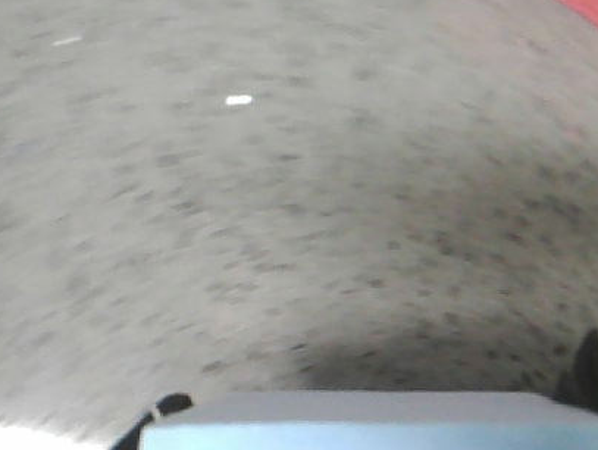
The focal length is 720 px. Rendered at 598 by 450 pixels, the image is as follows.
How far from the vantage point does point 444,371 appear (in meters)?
0.16

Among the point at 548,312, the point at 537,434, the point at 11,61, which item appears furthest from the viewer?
the point at 11,61

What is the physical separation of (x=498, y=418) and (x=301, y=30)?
0.12m

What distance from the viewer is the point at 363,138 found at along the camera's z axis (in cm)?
17.5

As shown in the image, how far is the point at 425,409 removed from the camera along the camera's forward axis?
9.8 cm

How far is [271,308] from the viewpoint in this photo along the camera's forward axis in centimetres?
16.9

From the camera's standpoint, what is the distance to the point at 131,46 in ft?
0.60

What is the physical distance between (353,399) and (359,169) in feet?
0.25

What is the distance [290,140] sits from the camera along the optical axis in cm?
17.6

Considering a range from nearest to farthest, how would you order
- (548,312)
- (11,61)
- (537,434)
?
(537,434)
(548,312)
(11,61)

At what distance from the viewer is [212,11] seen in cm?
18.4

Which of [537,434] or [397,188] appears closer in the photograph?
[537,434]

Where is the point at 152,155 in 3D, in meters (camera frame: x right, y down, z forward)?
(-0.035, -0.017, 0.178)

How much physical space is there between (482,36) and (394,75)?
2.4 centimetres

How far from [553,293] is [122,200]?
10.4cm

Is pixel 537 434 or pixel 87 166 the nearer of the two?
pixel 537 434

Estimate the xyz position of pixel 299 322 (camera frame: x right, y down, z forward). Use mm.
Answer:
(0, 23, 168)

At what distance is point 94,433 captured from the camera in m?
0.17

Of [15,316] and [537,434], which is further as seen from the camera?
[15,316]

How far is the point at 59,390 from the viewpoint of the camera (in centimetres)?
16.9

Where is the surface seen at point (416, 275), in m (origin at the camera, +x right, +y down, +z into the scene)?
(0.028, 0.012, 0.168)

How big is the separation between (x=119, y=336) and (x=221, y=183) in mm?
42
